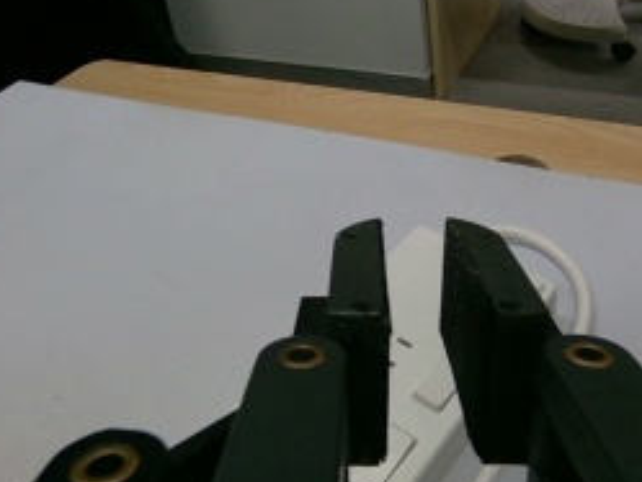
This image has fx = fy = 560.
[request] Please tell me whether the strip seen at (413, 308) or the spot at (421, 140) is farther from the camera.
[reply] The spot at (421, 140).
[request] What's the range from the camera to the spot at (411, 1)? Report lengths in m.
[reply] 1.424 m.
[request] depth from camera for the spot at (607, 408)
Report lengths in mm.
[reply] 59 mm.
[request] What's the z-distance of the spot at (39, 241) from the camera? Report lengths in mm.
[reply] 413 mm.
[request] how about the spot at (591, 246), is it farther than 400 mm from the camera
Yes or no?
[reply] No.
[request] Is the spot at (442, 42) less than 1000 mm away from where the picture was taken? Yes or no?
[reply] No.
